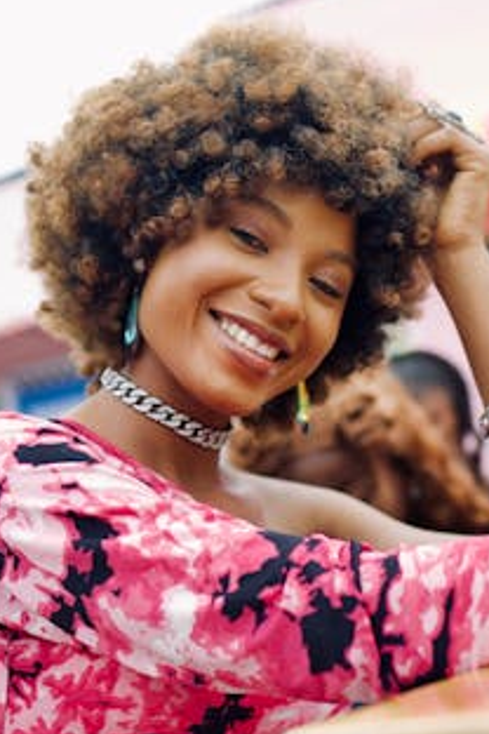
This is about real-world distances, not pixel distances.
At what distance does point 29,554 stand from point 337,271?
59cm

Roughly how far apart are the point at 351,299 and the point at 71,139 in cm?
46

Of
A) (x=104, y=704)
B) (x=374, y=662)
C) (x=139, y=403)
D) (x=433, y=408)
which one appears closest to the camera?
(x=374, y=662)

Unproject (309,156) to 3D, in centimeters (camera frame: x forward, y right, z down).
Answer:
(132, 8, -25)

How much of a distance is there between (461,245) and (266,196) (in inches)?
13.1

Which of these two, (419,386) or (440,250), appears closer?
(440,250)

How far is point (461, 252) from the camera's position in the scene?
58.8 inches

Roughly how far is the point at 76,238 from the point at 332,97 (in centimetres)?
38

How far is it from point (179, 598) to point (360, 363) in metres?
0.94

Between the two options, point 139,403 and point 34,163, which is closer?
point 139,403

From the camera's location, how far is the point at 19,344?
816 centimetres

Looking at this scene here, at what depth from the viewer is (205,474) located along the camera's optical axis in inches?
54.1

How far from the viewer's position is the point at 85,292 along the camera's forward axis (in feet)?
4.88

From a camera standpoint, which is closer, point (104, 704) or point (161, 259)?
point (104, 704)

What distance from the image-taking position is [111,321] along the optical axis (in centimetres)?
150

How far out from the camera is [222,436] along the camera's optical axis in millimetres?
1365

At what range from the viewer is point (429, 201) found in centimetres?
150

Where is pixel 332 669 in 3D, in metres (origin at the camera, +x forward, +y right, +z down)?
(0.79, 0.06, 0.21)

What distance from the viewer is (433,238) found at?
1515 mm

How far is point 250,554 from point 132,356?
2.03 feet

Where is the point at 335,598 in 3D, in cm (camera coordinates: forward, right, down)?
(79, 6, 16)

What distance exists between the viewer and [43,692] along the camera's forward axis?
3.29ft

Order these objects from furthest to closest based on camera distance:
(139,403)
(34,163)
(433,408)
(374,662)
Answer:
(433,408) > (34,163) > (139,403) > (374,662)
